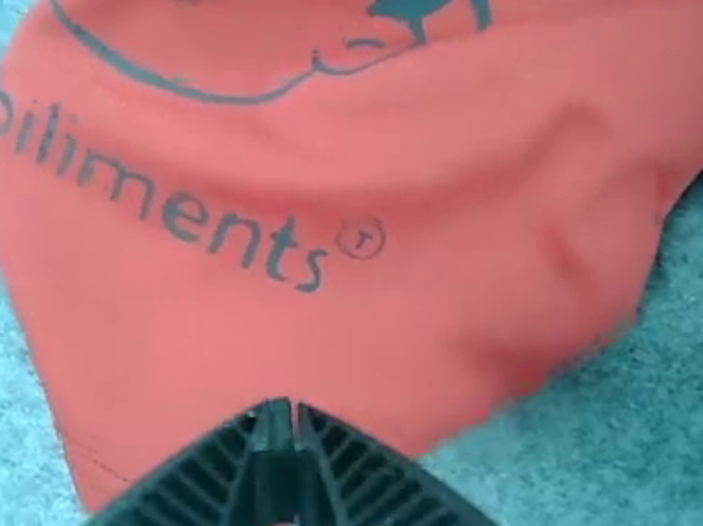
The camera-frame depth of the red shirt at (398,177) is 181 millimetres.
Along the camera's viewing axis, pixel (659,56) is 165 millimetres out.
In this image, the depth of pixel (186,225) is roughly 194 millimetres.
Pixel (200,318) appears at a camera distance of 195 millimetres.
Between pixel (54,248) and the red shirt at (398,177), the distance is 86 millimetres.
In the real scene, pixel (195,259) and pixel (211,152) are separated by 26 millimetres, point to point.
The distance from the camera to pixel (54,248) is 196 millimetres.
